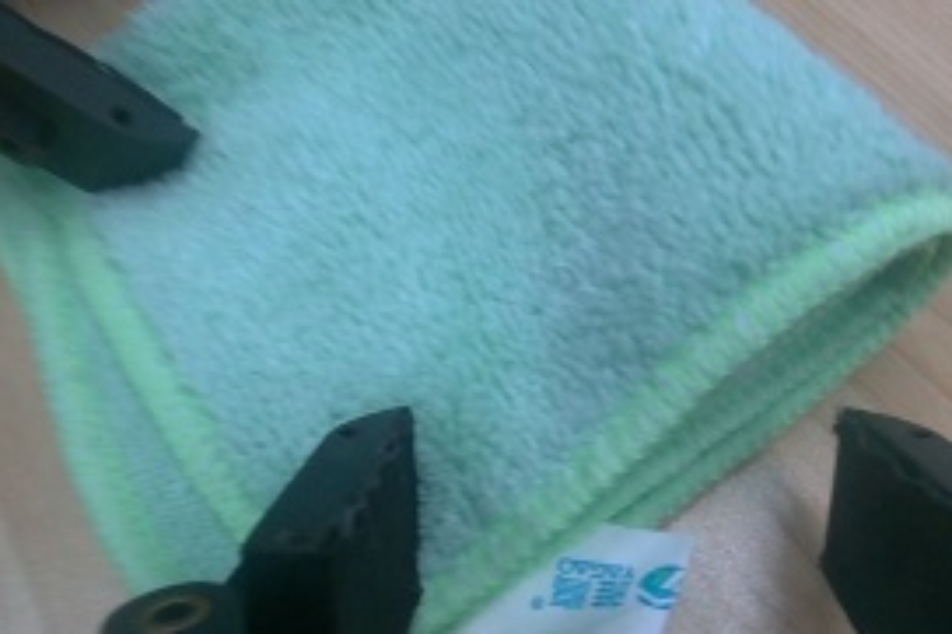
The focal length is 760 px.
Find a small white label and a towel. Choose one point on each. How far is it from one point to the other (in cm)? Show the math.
Small white label: pixel (582, 593), depth ≈ 8.8 cm
Towel: pixel (519, 225), depth ≈ 10.4 cm
Gap in the image plane ≈ 4.7 cm
Depth gap = 10.4 − 8.8 = 1.6 cm
Distance = √(gap in the image plane² + depth gap²) = √(4.7² + 1.6²) = 5.0 cm
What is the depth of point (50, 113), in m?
0.115
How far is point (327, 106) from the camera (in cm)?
12.3
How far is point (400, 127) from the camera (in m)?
0.119
